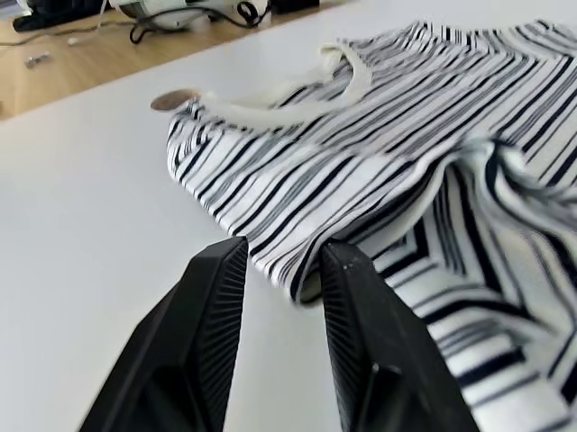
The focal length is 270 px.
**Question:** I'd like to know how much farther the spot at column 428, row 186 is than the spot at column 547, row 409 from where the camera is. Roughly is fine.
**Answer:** 3 cm

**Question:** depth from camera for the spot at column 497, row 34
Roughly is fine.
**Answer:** 26 cm

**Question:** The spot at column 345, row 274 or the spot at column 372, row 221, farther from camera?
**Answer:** The spot at column 372, row 221

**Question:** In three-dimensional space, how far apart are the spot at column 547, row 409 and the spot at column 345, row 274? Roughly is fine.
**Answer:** 7 cm

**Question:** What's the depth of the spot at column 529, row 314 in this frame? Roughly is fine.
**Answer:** 9 cm

